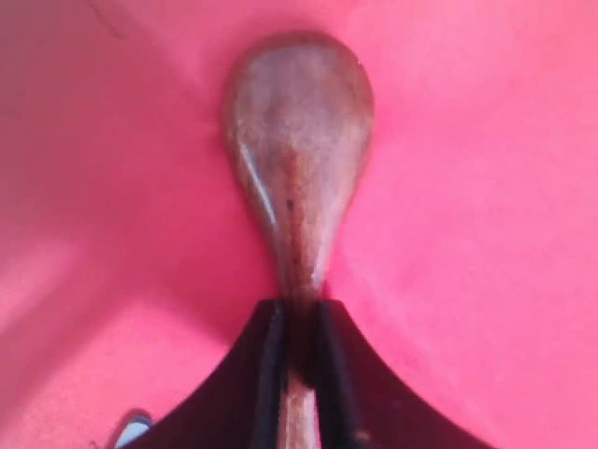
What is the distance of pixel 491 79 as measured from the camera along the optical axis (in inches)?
4.91

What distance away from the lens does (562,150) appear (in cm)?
12.5

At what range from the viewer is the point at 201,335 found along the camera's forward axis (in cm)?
12.2

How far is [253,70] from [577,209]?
0.306ft

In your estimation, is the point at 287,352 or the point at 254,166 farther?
the point at 254,166

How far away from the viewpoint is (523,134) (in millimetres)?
125

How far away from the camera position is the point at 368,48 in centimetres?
12.5

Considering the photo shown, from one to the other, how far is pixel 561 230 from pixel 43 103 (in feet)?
0.465

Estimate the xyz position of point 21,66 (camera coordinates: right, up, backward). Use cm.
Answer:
(-7.2, 3.7, -12.2)

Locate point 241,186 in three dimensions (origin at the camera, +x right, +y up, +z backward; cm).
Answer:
(-1.4, 0.5, -11.6)

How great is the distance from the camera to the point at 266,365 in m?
0.084

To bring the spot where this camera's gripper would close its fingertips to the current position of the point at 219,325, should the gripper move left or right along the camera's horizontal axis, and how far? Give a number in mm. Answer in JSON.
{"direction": "left", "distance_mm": 22}

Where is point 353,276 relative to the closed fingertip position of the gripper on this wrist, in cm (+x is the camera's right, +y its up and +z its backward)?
(1.4, 1.5, -0.4)

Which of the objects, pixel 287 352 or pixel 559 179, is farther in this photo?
pixel 559 179

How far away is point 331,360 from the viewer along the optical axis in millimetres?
86

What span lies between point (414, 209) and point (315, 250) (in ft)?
0.105

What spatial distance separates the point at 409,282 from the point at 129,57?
0.096 meters

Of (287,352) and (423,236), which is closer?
(287,352)

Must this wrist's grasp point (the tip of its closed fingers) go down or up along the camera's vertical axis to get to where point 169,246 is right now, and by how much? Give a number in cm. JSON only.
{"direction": "up", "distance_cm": 2.3}

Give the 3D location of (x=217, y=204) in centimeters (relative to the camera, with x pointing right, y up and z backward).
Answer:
(-2.1, 0.0, -12.3)

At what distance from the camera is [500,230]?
12.5 cm

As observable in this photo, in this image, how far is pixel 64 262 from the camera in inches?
4.80

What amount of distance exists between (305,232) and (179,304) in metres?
0.040

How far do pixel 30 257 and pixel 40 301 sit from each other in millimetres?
12

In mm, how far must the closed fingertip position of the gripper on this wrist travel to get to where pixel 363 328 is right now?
17
